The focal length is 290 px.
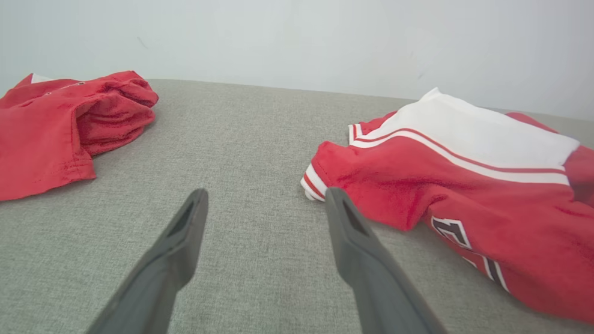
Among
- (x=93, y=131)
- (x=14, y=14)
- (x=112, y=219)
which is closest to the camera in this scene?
(x=112, y=219)

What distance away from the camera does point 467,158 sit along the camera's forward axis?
23.9 centimetres

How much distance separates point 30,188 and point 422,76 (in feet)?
2.229

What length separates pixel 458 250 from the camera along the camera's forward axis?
0.668 ft

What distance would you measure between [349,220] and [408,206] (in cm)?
13.7

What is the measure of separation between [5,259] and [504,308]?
33.5 cm

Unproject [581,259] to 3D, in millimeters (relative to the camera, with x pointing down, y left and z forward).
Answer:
(55, -171, 180)

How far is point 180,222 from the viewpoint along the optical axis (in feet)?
0.287

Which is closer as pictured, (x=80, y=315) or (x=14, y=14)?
(x=80, y=315)

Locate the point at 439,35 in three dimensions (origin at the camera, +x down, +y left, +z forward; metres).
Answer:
(-0.255, -0.277, 0.606)

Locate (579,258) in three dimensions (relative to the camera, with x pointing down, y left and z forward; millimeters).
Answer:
(55, -170, 180)

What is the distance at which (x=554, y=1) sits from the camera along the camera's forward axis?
576mm

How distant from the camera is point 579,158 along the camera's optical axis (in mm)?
235

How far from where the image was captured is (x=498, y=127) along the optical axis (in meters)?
0.269

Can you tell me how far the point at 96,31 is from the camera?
0.584 m

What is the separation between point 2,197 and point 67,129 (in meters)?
0.077

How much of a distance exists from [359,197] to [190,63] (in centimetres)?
54.9

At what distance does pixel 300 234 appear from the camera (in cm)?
21.2

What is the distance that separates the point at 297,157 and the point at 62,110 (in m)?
0.216

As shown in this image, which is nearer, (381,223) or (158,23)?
(381,223)

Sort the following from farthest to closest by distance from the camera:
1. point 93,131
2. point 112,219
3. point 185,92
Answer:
point 185,92, point 93,131, point 112,219

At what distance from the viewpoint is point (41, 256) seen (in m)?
0.173

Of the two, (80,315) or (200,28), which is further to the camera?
(200,28)
